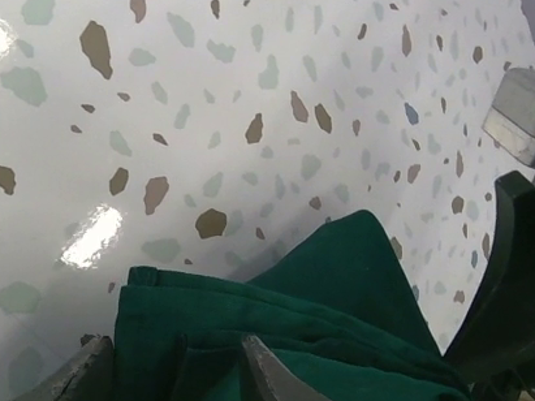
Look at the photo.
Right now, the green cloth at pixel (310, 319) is 0.071 m from the gripper tips.
